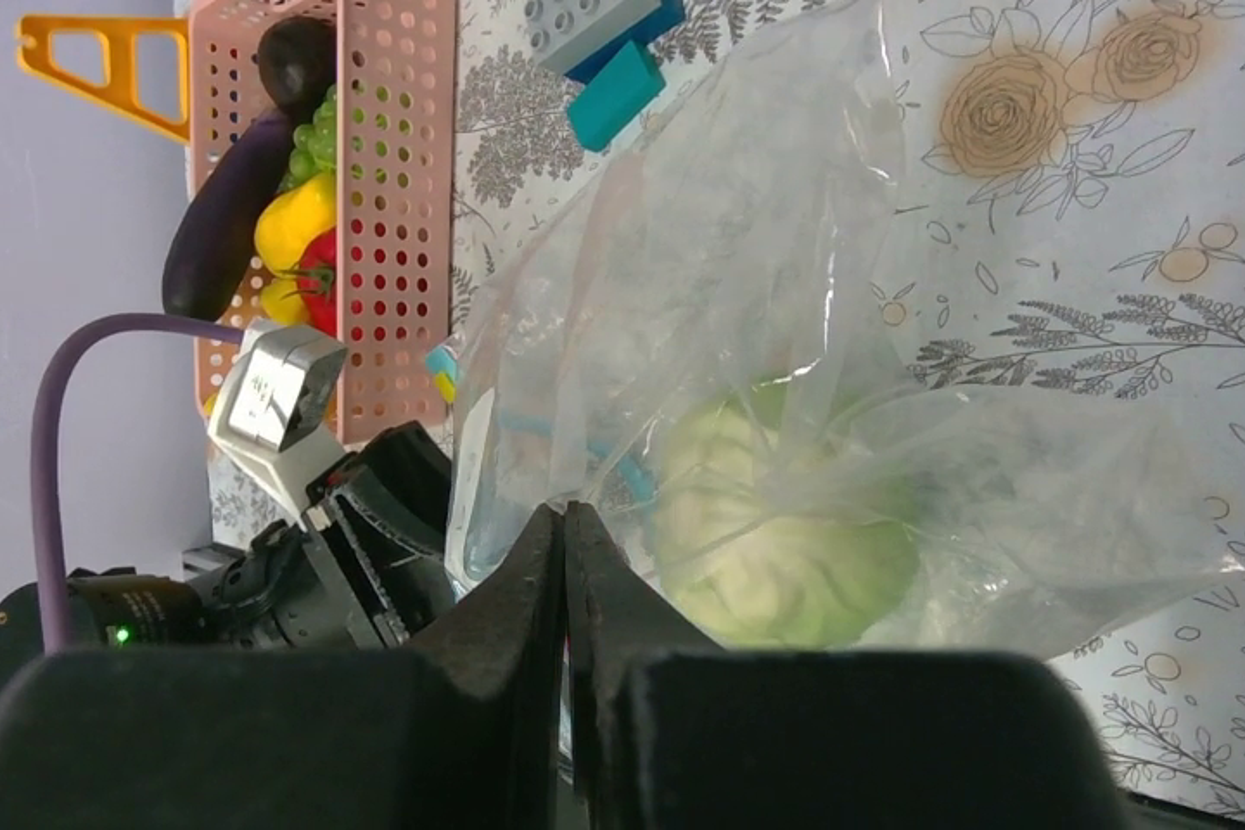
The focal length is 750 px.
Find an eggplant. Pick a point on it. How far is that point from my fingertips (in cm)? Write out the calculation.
Where the fingertips would meet: at (566, 515), depth ~ 14.9 cm
Eggplant: at (210, 255), depth ~ 50.1 cm
Ahead = object depth - fingertip depth = 50.1 - 14.9 = 35.2 cm
Right of the fingertips ~ -24.2 cm
Down from the fingertips ~ -13.2 cm
Distance = sqrt(ahead**2 + right**2 + down**2) = sqrt(35.2**2 + (-24.2)**2 + (-13.2)**2) = 44.7 cm
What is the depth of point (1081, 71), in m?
0.24
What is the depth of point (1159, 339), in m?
0.24
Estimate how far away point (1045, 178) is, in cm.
25.4
